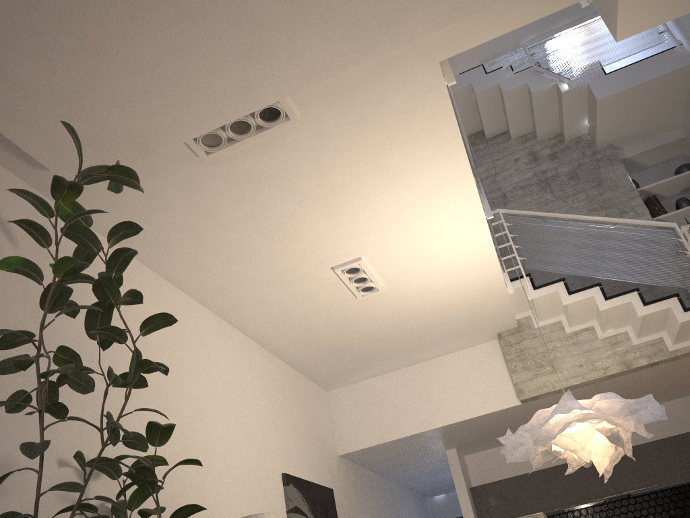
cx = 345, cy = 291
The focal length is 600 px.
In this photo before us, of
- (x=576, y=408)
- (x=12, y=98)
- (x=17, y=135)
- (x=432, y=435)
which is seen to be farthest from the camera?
(x=432, y=435)

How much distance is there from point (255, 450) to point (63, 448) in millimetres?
2249

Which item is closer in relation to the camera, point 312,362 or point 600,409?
point 600,409

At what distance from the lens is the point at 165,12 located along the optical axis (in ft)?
8.72

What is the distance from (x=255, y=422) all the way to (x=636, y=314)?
12.7ft

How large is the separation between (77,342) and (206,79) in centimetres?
171

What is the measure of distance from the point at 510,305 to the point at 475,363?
1.05 m

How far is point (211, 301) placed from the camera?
5.14m

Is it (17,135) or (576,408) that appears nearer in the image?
(17,135)

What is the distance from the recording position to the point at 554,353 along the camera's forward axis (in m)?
6.60

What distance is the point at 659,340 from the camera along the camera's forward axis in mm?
6280

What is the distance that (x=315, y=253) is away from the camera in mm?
4797

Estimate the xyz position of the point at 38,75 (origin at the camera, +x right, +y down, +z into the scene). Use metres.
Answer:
(-1.45, -1.02, 2.82)

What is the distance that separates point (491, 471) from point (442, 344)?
2.51m

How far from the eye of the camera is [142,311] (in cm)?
428

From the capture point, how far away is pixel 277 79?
3.09m

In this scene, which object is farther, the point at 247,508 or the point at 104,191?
the point at 247,508

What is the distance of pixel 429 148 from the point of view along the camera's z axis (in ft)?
12.9

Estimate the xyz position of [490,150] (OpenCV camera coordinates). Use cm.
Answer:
(194, -189, 799)

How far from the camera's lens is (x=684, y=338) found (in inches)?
239

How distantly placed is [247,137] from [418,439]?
481 centimetres

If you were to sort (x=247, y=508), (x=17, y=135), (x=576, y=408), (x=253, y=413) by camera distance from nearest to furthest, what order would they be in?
(x=17, y=135) → (x=576, y=408) → (x=247, y=508) → (x=253, y=413)

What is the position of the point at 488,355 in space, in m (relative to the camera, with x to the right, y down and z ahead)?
(1.70, 0.75, 7.05)
